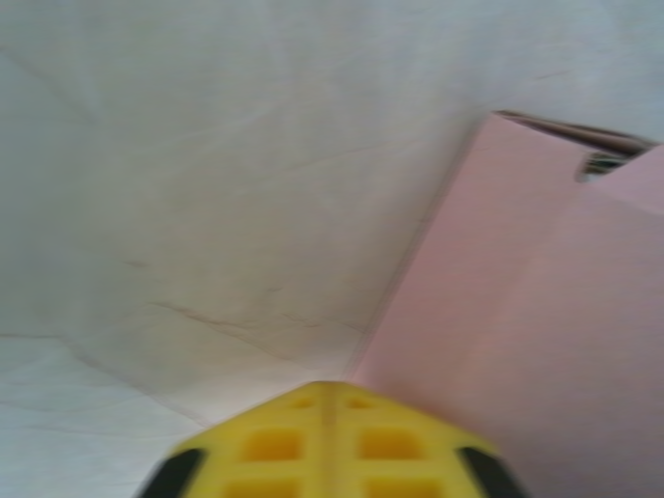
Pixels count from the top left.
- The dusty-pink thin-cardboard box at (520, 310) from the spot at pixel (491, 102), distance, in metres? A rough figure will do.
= 0.04
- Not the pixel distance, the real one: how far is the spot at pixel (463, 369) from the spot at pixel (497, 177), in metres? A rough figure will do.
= 0.04
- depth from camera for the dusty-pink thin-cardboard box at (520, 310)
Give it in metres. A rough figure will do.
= 0.07
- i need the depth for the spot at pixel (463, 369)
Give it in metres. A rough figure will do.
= 0.08
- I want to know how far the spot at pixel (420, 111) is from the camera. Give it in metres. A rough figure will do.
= 0.08
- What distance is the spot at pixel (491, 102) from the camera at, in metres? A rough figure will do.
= 0.08
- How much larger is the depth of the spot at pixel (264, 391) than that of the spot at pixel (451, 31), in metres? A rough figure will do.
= 0.03
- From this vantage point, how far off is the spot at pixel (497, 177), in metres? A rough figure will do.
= 0.08
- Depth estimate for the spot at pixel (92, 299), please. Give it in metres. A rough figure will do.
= 0.06
